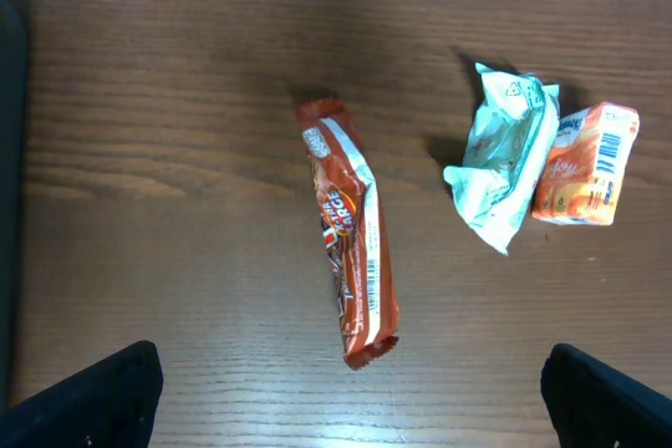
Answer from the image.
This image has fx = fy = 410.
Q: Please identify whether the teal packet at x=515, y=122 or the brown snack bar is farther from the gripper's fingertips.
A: The teal packet
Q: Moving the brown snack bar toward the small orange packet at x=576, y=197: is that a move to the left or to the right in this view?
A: Right
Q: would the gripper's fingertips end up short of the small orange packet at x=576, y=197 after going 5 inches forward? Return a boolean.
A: True
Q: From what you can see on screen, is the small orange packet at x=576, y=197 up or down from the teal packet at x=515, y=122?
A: Down
